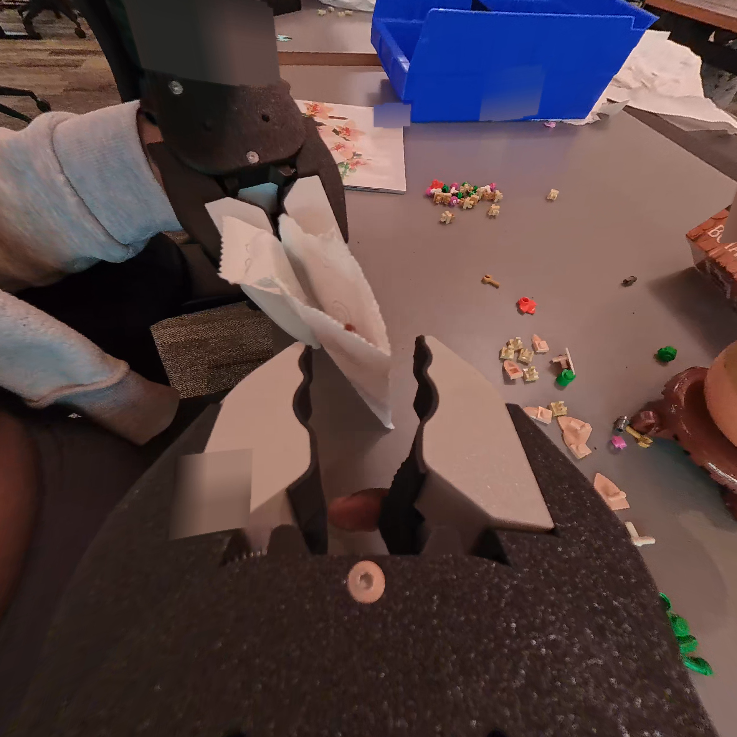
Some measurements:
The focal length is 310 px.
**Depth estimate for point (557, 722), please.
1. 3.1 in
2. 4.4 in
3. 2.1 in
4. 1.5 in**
4

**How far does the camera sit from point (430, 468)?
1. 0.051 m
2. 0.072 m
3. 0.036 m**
2

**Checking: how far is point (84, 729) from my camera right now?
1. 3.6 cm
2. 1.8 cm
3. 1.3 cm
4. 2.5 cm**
1

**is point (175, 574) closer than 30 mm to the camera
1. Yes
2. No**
2

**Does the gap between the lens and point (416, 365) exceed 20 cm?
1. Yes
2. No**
2

